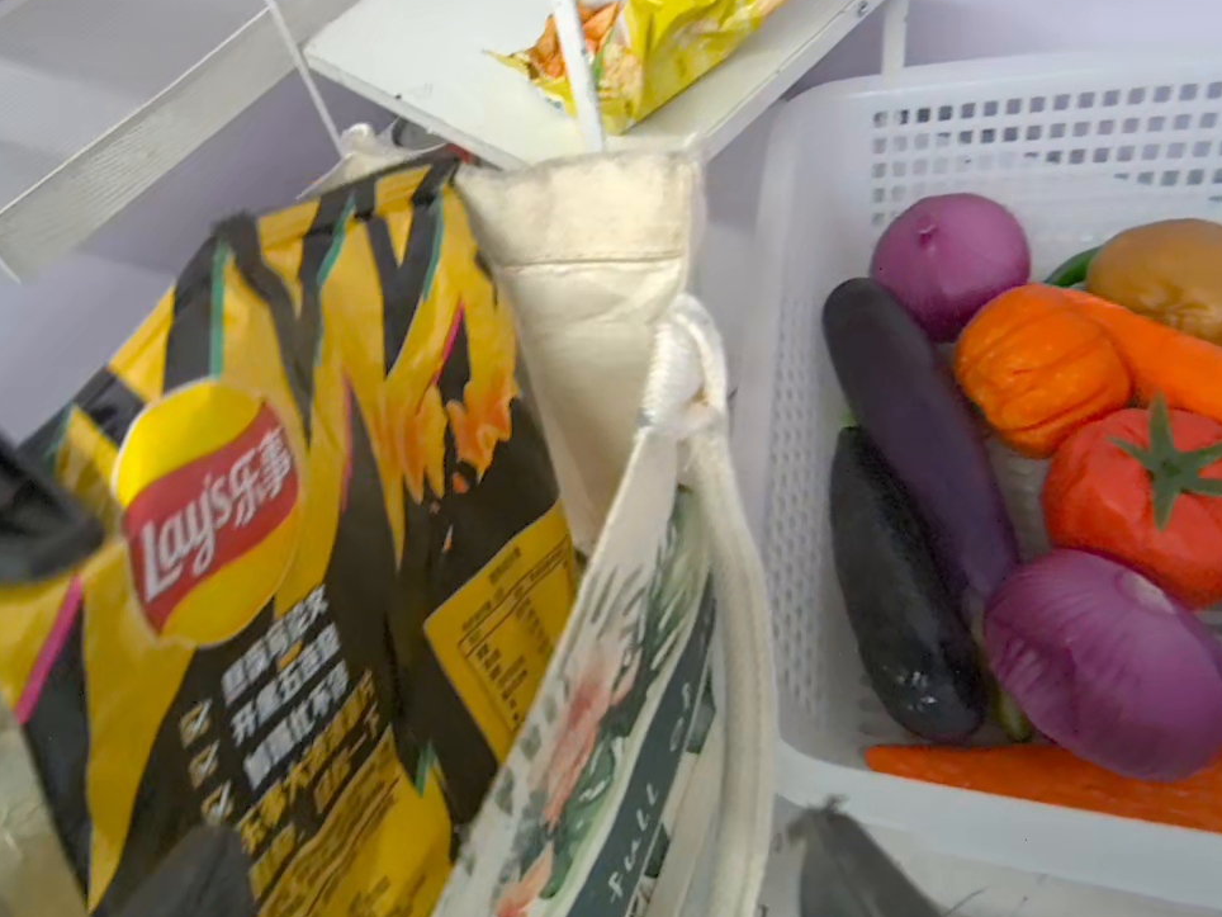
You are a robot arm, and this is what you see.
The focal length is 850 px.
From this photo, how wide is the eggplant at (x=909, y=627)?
1.5 inches
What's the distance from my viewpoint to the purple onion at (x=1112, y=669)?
10.7 inches
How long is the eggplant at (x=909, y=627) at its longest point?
4.9 inches
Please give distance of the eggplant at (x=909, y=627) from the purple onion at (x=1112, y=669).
2.9 inches
